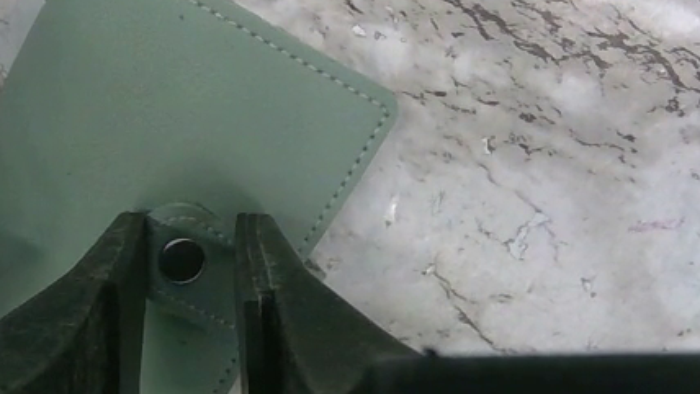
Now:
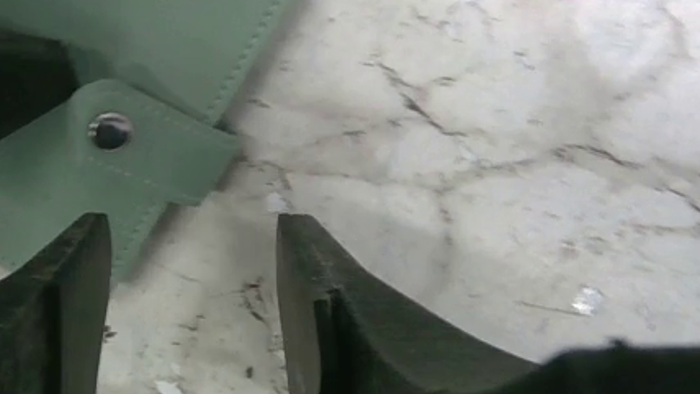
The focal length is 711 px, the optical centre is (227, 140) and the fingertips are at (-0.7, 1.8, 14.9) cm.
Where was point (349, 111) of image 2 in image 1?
[395, 317]
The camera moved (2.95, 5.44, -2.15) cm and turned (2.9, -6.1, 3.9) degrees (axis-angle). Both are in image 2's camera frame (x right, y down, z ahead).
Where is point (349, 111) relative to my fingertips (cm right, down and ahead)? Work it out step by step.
Match in image 1: (395, 317)
Lens distortion: small
With the camera's turn undone = (395, 317) rotated by (-2.9, 6.1, -3.9) degrees = (494, 347)
Shift in y = 347 - 111 = 236 px
Pixels from centre = 347 - 140 = 207 px
Depth = (focal length · move down - pixels from centre · move ahead) / shift = (711 · 5.44 - 207 · (-2.15)) / 236 = (3867.84 - (-445.05)) / 236 = 4312.89 / 236 = 18.3 cm
Right of the camera = (x - centre x) · depth / focal length = (349 - 227) · 18.3 / 711 = 3.1 cm
Down from the camera = (y - centre y) · depth / focal length = (111 - 140) · 18.3 / 711 = -0.7 cm
Offset = (right, down, depth) - fingertips = (3.1, -0.7, 18.3) - (-0.7, 1.8, 14.9) = (3.8, -2.5, 3.4) cm
Is that point where the fingertips would close? no
